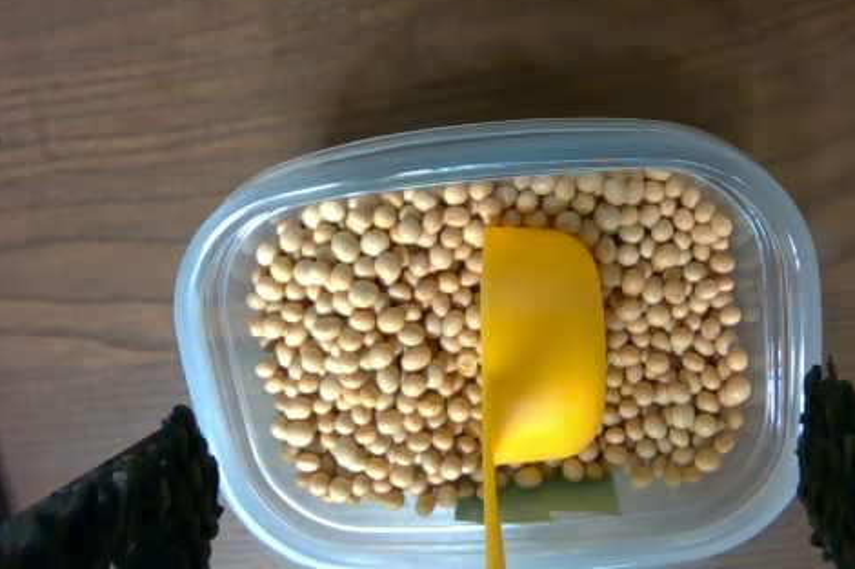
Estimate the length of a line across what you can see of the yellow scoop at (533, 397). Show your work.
Physical size ≈ 3.1 cm
Endpoints: (482, 398), (602, 396)
Size in pixels = √((602 - 482)² + (398 - 396)²) = 120 px
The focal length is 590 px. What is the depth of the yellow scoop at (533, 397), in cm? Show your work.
Distance = focal length × physical size / size in pixels = 590 × 3.1 / 120 = 15.2 cm
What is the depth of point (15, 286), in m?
0.23
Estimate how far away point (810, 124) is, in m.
0.20
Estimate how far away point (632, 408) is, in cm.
17.1
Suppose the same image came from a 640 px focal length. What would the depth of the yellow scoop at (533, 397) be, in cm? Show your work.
Distance = focal length × physical size / size in pixels = 640 × 3.1 / 120 = 16.5 cm
